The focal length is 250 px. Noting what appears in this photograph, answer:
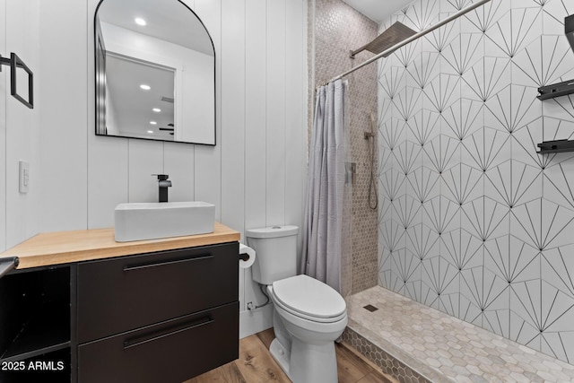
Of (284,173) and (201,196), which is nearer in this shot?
(201,196)

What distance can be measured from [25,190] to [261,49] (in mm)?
1600

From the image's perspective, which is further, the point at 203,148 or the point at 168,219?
the point at 203,148

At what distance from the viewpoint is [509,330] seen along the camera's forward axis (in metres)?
1.64

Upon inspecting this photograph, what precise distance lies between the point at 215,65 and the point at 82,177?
1.02 metres

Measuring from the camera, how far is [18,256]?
771mm

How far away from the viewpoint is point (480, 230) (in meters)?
1.81

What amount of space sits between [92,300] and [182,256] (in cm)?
32

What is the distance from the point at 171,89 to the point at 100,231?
2.93 ft

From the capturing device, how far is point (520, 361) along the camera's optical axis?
4.72ft

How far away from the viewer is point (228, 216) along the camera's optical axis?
5.57 ft

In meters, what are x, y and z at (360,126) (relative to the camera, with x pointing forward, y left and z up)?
(2.26, -0.68, 0.60)

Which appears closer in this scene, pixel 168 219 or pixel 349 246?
pixel 168 219

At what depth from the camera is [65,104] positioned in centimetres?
123

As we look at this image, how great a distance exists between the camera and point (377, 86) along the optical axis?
2.45m

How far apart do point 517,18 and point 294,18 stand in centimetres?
152

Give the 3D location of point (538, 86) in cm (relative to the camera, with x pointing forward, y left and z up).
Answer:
(154, -156, 65)

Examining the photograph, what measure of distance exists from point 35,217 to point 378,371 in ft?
6.53

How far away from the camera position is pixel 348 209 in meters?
1.75

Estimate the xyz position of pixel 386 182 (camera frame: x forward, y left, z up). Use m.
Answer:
(2.39, -0.96, 0.09)

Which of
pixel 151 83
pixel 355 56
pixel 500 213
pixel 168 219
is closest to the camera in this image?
pixel 168 219

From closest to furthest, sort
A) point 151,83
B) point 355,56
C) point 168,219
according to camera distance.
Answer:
point 168,219, point 151,83, point 355,56

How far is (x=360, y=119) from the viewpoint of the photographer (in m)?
2.27
